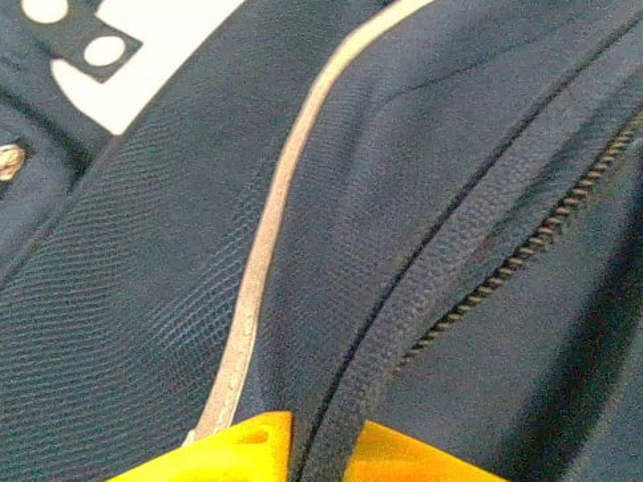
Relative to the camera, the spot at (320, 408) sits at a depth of 63 mm.
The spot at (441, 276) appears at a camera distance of 62 mm.
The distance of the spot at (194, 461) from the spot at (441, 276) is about 42 mm.
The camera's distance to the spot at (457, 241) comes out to 63 mm.
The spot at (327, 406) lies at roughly 62 mm from the camera.
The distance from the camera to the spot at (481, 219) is 63 mm.
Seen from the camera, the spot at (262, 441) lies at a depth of 79 mm.
